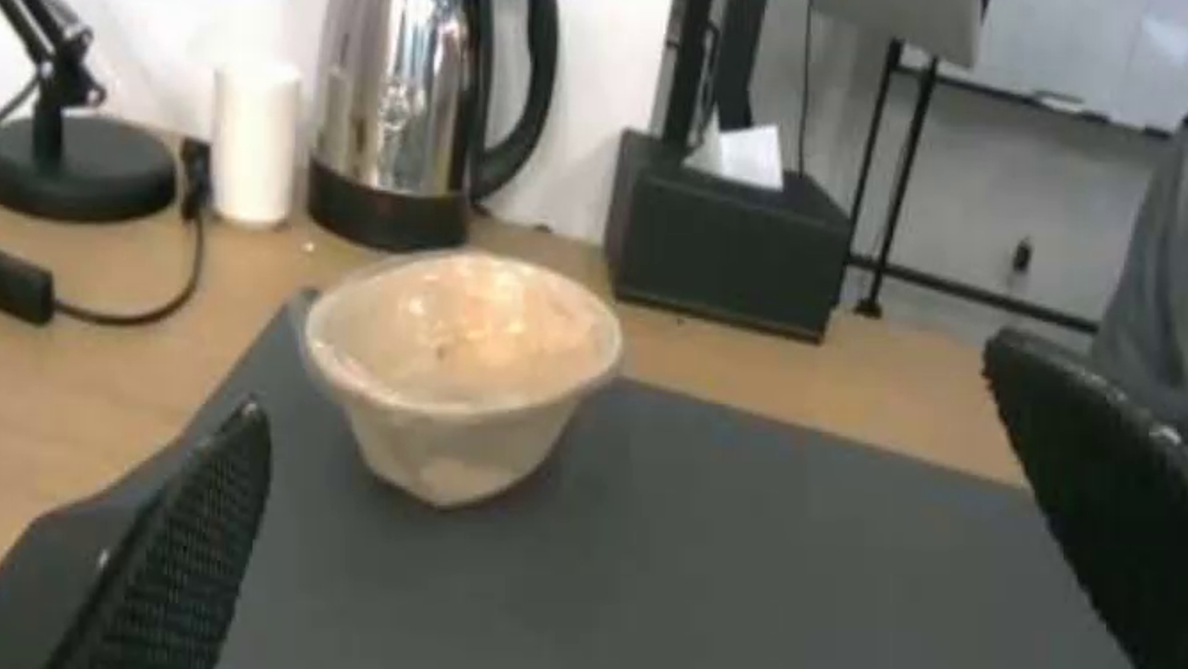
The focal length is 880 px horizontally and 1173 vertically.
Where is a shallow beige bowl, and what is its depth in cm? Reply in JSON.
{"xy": [459, 360], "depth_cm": 54.8}
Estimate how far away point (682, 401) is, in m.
0.649
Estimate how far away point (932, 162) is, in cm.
288.2
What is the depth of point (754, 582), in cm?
48.8
